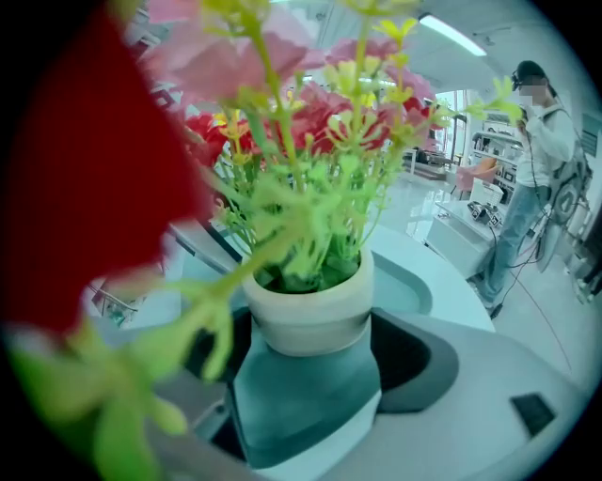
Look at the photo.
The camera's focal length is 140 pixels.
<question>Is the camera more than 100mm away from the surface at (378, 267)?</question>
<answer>Yes.</answer>
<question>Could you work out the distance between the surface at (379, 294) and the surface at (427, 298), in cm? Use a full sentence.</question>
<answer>The estimated distance from the surface at (427, 298) to the surface at (379, 294) is 5.7cm.</answer>
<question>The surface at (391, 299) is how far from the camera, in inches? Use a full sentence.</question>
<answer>The surface at (391, 299) sits 5.6in from the camera.</answer>
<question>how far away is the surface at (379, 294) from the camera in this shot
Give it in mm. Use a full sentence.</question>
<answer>The depth of the surface at (379, 294) is 151mm.</answer>
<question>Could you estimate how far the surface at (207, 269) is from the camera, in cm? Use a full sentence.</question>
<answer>Along the camera's viewing axis, the surface at (207, 269) is 21.7cm out.</answer>
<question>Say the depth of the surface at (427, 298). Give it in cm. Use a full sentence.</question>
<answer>From where the picture was taken, the surface at (427, 298) is about 12.5cm away.</answer>
